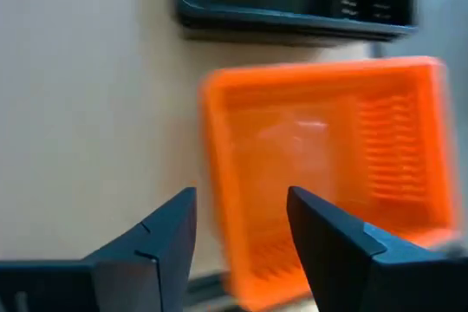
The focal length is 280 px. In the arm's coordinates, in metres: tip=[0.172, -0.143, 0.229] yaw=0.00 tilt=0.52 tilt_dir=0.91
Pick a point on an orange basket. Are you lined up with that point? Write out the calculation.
Orange basket: at (331, 128)
Spot straight below the gripper: (165, 180)
Offset right in the picture ≈ 0.226 m
Offset up in the picture ≈ 0.072 m
Picture right, in the arm's axes = (cos(yaw), sin(yaw)) = (cos(0.00), sin(0.00)) = (1.000, 0.000)
Picture up, in the arm's axes = (-sin(yaw), cos(yaw)) = (0.000, 1.000)
Move = offset right * picture right + offset up * picture up = 0.226 * (1.000, 0.000) + 0.072 * (0.000, 1.000) = (0.226, 0.072) m
New position = tip + move = (0.172, -0.143) + (0.226, 0.072) = (0.398, -0.071) m
Distance to move = sqrt(0.226^2 + 0.072^2) = 0.237 m
Lined up (within 0.02 m)? 0.237 >= 0.02, so no
